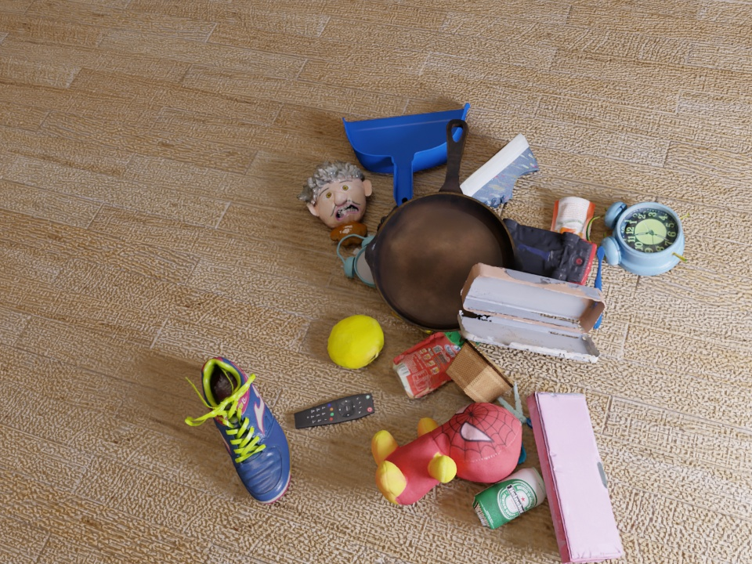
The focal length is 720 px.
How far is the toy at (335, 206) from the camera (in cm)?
127.2
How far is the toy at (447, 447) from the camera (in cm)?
101.5
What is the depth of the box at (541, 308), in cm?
107.0
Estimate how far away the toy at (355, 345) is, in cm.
115.2
